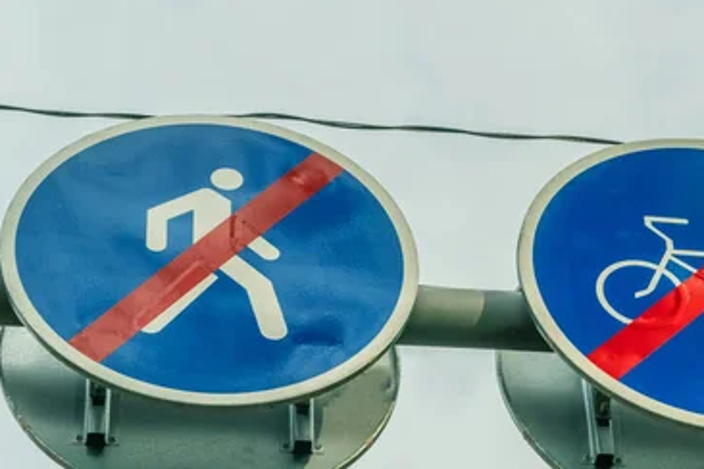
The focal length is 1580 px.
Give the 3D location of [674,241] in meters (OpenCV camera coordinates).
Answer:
(0.86, 0.02, 4.20)

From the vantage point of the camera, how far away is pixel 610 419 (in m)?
4.23

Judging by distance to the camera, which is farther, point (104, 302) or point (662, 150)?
point (662, 150)

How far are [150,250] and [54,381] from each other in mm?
470

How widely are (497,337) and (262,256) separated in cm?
62

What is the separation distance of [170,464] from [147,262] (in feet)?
1.69

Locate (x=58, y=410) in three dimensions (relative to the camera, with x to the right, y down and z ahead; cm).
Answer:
(-74, 45, 405)

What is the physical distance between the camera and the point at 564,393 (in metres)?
4.33

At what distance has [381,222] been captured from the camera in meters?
4.15

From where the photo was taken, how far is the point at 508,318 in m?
3.86

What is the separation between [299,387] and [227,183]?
2.40ft

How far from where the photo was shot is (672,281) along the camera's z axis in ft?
13.3

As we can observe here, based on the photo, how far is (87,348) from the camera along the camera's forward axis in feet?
12.0

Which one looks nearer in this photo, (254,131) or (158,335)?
(158,335)

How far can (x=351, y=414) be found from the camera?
13.8ft

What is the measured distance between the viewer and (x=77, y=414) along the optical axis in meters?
4.04

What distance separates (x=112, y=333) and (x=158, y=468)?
44 cm

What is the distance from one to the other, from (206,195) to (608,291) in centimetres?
107

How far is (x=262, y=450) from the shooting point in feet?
13.3

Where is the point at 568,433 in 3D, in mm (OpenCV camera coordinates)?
(582, 536, 4226)
